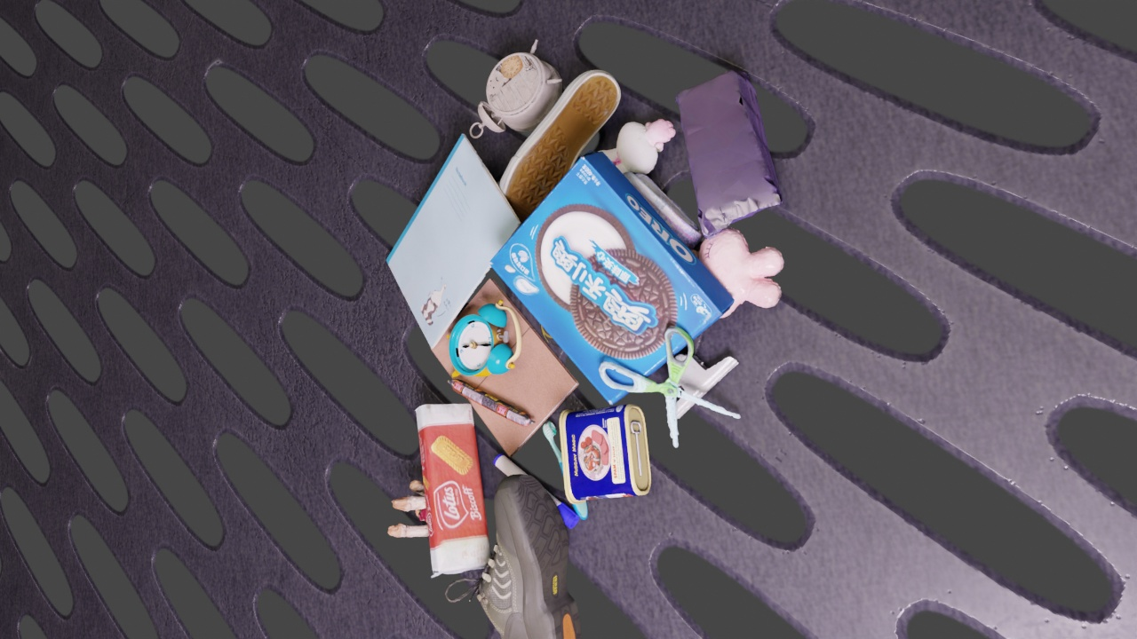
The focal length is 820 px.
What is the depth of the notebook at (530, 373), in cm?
112.5
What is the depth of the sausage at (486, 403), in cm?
110.6
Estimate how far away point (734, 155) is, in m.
0.926
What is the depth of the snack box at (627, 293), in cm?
96.1
